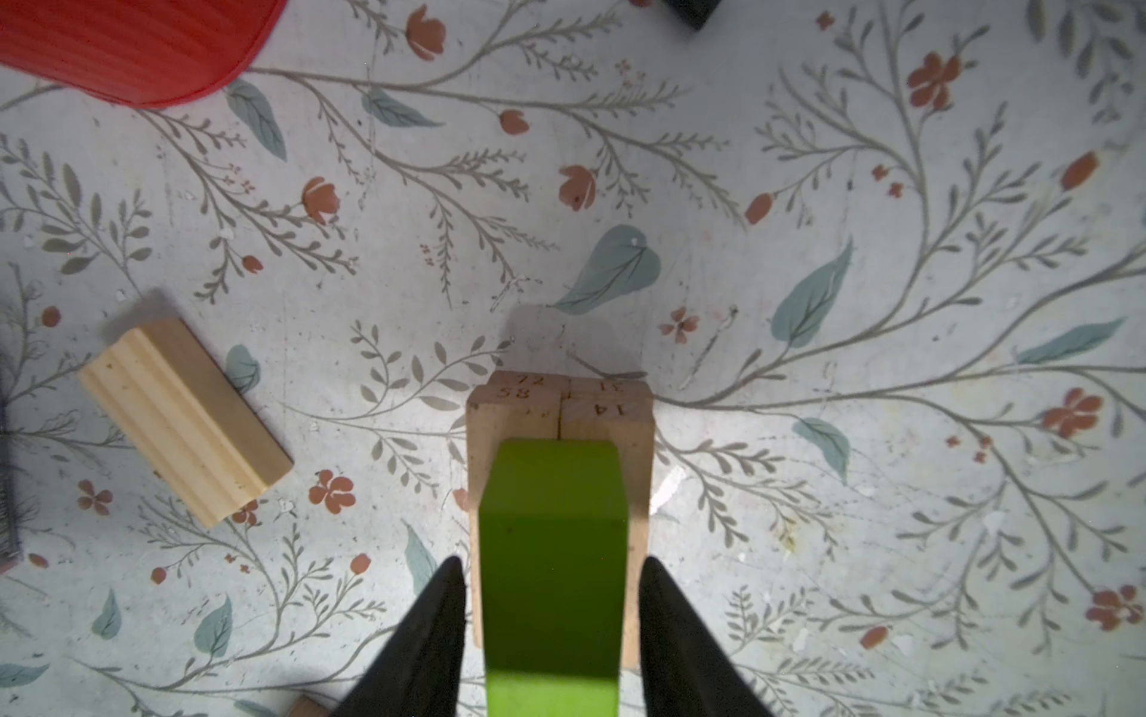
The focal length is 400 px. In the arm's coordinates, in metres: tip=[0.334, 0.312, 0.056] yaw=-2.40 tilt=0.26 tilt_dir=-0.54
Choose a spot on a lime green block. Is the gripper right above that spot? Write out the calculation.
Lime green block: pixel (553, 527)
Going straight down, the gripper lands at: (548, 579)
Error right in the picture ≈ 0.002 m
Error up in the picture ≈ 0.021 m
Picture right, in the arm's axes = (cos(yaw), sin(yaw)) = (cos(-2.40), sin(-2.40)) = (-0.737, -0.675)
Picture up, in the arm's axes = (-sin(yaw), cos(yaw)) = (0.675, -0.737)
Move = error right × picture right + error up × picture up = 0.002 × (-0.737, -0.675) + 0.021 × (0.675, -0.737) = (0.013, -0.017) m
New position = tip + move = (0.334, 0.312) + (0.013, -0.017) = (0.347, 0.295) m
Length of the move = √(0.013² + (-0.017)²) = 0.021 m
Lined up (within 0.02 m)? 0.021 ≥ 0.02, so no
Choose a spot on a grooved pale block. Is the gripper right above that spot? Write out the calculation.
Grooved pale block: pixel (186, 422)
Going straight down, the gripper lands at: (548, 579)
Error right in the picture ≈ -0.116 m
Error up in the picture ≈ 0.021 m
Picture right, in the arm's axes = (cos(yaw), sin(yaw)) = (cos(-2.40), sin(-2.40)) = (-0.737, -0.675)
Picture up, in the arm's axes = (-sin(yaw), cos(yaw)) = (0.675, -0.737)
Move = error right × picture right + error up × picture up = -0.116 × (-0.737, -0.675) + 0.021 × (0.675, -0.737) = (0.100, 0.063) m
New position = tip + move = (0.334, 0.312) + (0.100, 0.063) = (0.434, 0.375) m
Length of the move = √(0.100² + 0.063²) = 0.118 m
Lined up (within 0.02 m)? 0.118 ≥ 0.02, so no
